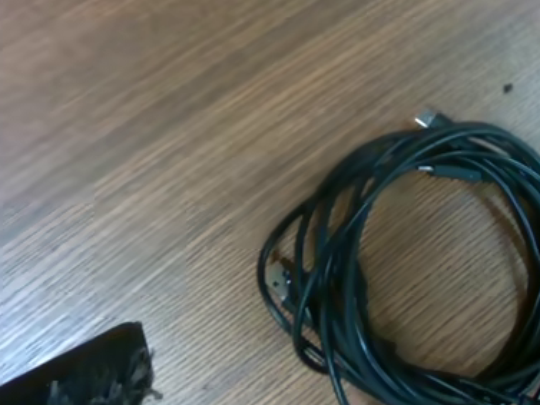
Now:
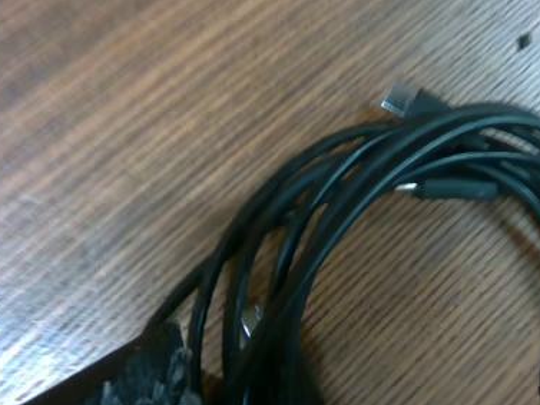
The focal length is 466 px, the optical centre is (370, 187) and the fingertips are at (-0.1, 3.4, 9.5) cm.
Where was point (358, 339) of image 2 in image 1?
[390, 259]
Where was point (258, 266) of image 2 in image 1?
[335, 208]
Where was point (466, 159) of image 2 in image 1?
[461, 154]
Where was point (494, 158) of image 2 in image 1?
[479, 155]
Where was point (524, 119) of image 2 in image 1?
[498, 132]
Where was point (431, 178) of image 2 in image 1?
[440, 164]
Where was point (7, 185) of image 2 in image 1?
[202, 149]
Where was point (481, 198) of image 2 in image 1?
[471, 180]
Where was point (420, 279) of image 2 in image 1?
[431, 228]
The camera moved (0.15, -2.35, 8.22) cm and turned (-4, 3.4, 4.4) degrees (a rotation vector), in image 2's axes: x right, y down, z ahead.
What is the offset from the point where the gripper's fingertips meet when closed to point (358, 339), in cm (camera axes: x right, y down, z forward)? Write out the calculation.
Match in image 1: (390, 259)
Lens distortion: small
With the camera's turn undone = (390, 259) rotated by (4, -3.4, -4.4) degrees = (366, 225)
Disparity in y = 225 - 339 = -114 px
Pixels from centre = 225 - 187 = 38 px
Depth = (focal length * move down - pixels from centre * move ahead) / disparity = (466 * (-2.35) - 38 * 8.22) / (-114) = (-1095.1 - 312.36) / (-114) = -1407.46 / (-114) = 12.3 cm
Right of the camera = (x - centre x) * depth / focal length = (358 - 370) * 12.3 / 466 = -0.3 cm
Down from the camera = (y - centre y) * depth / focal length = (339 - 187) * 12.3 / 466 = 4.0 cm
From the fingertips = (right, down, depth) - fingertips = (-0.3, 4.0, 12.3) - (-0.1, 3.4, 9.5) = (-0.2, 0.6, 2.8) cm
Would the fingertips close on that exact spot? no
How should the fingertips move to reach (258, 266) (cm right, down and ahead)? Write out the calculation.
Match in image 1: (335, 208)
Lens distortion: small
With the camera's turn undone = (335, 208) rotated by (4, -3.4, -4.4) degrees = (308, 179)
Disparity in y = 179 - 266 = -87 px
Pixels from centre = 179 - 187 = -8 px
Depth = (focal length * move down - pixels from centre * move ahead) / disparity = (466 * (-2.35) - (-8) * 8.22) / (-87) = (-1095.1 - (-65.76)) / (-87) = -1029.34 / (-87) = 11.8 cm
Right of the camera = (x - centre x) * depth / focal length = (258 - 370) * 11.8 / 466 = -2.8 cm
Down from the camera = (y - centre y) * depth / focal length = (266 - 187) * 11.8 / 466 = 2.0 cm
From the fingertips = (right, down, depth) - fingertips = (-2.8, 2.0, 11.8) - (-0.1, 3.4, 9.5) = (-2.7, -1.4, 2.3) cm
Would the fingertips close on that exact spot? no
